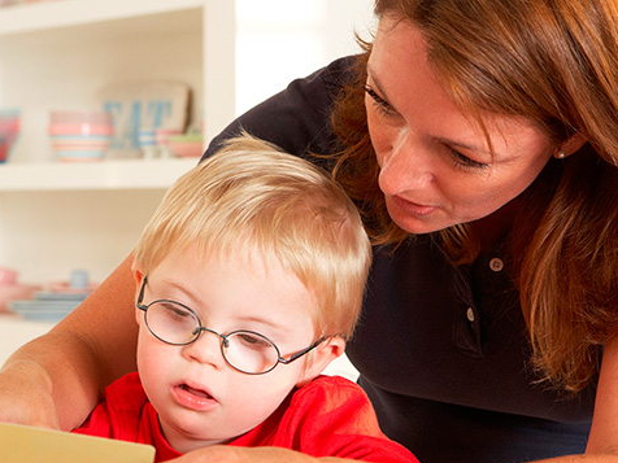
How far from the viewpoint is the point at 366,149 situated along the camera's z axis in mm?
1279

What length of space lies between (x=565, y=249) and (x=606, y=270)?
69 millimetres

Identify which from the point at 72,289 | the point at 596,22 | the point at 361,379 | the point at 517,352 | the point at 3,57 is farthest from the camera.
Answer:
the point at 3,57

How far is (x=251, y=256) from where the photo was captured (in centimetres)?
106

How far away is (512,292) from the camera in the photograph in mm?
1243

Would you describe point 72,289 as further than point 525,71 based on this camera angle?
Yes

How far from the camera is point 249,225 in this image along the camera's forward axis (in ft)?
3.52

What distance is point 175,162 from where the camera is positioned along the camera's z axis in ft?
8.63

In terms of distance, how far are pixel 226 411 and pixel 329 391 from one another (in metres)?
0.13

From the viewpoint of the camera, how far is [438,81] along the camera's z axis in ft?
3.28

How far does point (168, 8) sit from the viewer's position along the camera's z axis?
2.63m

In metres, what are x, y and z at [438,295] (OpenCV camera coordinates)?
(0.17, 0.08, 1.32)

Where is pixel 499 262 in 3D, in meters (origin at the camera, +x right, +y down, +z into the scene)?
(0.24, 0.04, 1.26)

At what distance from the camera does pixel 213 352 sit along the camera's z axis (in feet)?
3.40

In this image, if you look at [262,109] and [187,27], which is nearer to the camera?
[262,109]

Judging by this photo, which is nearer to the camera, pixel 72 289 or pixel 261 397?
pixel 261 397

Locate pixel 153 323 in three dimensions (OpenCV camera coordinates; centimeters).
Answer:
(-16, 10, 107)

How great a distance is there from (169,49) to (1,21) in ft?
1.65

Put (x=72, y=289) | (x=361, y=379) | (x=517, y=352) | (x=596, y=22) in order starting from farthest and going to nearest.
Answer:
(x=72, y=289)
(x=361, y=379)
(x=517, y=352)
(x=596, y=22)

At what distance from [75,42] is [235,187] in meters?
2.40

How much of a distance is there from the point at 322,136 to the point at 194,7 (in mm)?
1320

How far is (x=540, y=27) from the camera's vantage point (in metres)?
0.97

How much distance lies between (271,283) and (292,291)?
26 mm
